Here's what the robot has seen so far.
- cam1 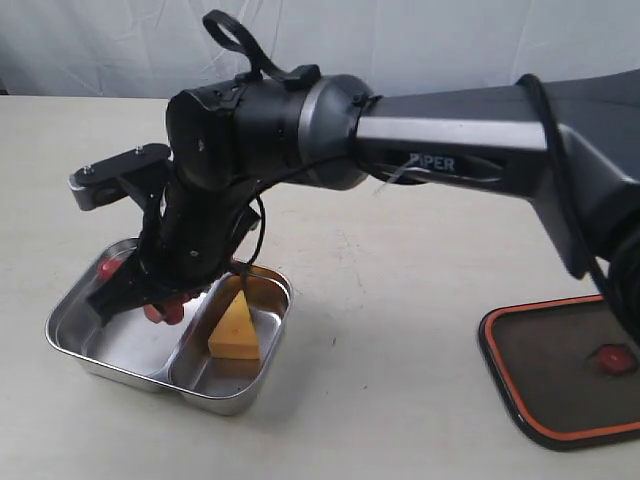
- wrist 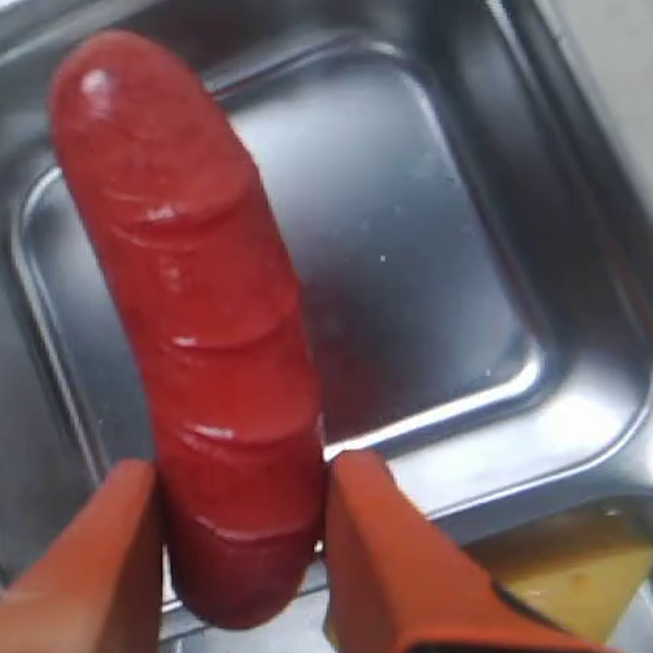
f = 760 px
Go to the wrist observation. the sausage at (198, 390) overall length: 3.3 inches
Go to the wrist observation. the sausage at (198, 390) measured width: 1.0 inches
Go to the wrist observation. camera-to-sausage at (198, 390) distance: 4.0 inches
